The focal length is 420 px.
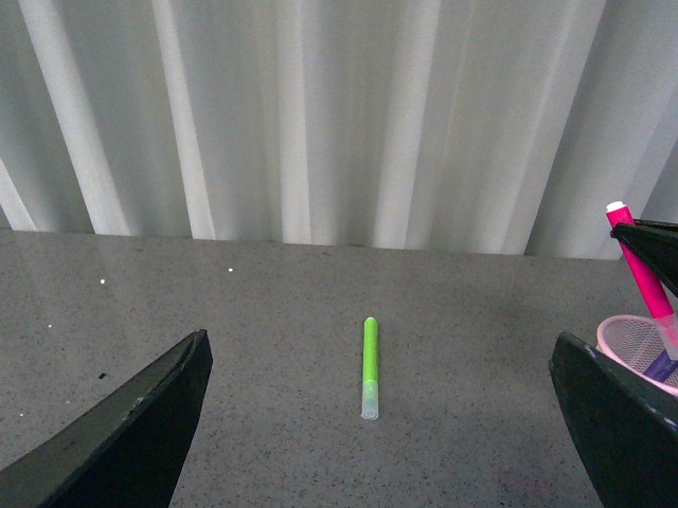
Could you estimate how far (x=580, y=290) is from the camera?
0.597 meters

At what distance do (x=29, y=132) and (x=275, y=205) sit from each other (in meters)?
0.373

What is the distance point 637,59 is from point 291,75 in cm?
43.3

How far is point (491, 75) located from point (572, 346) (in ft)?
1.848

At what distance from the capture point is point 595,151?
1.958 ft

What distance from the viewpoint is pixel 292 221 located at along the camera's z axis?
662mm

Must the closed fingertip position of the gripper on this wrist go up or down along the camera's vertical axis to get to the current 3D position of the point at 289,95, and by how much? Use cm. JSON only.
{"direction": "up", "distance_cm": 23.5}

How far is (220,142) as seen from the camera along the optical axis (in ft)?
1.982

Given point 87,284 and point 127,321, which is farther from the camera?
point 87,284

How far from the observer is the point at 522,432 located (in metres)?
0.392

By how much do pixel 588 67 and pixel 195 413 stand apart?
0.654 meters

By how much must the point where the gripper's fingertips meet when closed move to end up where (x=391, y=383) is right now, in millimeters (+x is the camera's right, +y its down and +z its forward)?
(46, 106, 334)

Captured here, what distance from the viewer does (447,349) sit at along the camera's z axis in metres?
0.483

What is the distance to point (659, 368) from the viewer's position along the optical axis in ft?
1.185

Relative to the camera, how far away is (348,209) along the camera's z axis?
67.8 cm

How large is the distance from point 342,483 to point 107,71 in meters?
0.577

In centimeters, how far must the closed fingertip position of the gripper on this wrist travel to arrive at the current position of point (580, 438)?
4.7

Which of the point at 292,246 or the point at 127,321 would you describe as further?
the point at 292,246

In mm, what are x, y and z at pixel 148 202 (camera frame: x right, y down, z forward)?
(-310, -94, 688)

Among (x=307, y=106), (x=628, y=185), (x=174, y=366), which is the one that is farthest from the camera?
(x=628, y=185)

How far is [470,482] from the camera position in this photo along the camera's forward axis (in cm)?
34.7

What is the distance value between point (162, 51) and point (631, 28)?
577 mm

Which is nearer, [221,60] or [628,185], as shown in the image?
[221,60]

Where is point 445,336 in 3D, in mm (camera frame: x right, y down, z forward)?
(127, 90, 502)

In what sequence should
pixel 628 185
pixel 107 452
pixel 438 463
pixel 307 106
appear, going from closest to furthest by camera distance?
pixel 107 452 → pixel 438 463 → pixel 307 106 → pixel 628 185

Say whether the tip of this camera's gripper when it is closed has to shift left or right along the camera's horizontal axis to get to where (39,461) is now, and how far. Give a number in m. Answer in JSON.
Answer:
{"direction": "left", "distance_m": 0.052}

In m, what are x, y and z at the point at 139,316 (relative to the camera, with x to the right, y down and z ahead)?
(-0.242, 0.069, 0.512)
